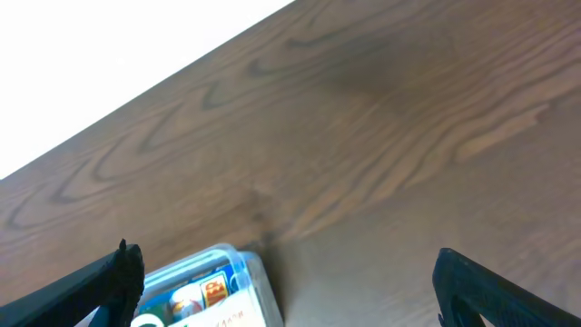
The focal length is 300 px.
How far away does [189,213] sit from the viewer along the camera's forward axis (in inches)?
17.64

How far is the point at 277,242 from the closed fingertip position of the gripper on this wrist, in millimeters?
313

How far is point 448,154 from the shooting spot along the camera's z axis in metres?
0.365

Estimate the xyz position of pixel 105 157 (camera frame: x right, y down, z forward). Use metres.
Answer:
(-0.325, -0.008, 0.522)

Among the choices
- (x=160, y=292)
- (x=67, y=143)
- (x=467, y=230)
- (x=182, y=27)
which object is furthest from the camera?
(x=67, y=143)

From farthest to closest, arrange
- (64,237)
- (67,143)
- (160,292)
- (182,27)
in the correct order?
(67,143) > (64,237) > (182,27) > (160,292)

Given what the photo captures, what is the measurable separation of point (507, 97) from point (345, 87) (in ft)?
0.662

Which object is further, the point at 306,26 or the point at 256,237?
the point at 306,26

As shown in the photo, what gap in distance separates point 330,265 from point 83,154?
0.483m

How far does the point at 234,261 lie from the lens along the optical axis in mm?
313

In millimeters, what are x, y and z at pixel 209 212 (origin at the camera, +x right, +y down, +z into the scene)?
(-117, 74, 439)

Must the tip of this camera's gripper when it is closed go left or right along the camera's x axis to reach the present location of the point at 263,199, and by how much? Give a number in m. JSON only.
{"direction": "left", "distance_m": 0.034}

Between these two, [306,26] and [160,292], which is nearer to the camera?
[160,292]

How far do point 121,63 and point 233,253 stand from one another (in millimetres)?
353

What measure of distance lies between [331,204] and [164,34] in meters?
0.352

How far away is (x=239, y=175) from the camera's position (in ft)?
1.442

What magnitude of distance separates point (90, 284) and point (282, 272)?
0.340m

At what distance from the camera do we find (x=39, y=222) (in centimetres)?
53.1

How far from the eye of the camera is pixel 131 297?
89mm

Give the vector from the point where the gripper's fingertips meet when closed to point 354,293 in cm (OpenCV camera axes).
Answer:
(8.1, 12.5, 26.3)

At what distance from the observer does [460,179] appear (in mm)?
354

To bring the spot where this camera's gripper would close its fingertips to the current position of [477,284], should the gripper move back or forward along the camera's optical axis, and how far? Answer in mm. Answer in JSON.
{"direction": "back", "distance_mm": 21}

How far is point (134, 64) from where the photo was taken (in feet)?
1.539

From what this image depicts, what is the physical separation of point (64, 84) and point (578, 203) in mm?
691

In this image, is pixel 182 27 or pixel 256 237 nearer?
pixel 256 237

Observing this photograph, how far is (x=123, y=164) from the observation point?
1.664 ft

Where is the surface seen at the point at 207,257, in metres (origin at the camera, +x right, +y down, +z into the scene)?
(-0.091, 0.108, 0.332)
